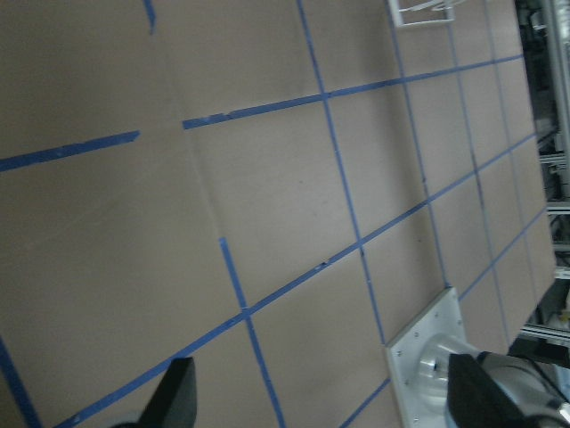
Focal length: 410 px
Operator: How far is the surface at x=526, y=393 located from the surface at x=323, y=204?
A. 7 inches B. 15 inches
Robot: B
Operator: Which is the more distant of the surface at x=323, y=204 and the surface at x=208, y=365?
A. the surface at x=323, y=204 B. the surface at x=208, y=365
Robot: A
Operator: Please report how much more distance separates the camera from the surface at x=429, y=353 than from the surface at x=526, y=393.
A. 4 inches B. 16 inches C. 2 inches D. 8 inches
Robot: D
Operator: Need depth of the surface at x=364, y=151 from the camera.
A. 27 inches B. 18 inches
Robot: A
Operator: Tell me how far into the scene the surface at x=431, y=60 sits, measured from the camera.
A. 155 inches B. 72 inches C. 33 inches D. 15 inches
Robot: C
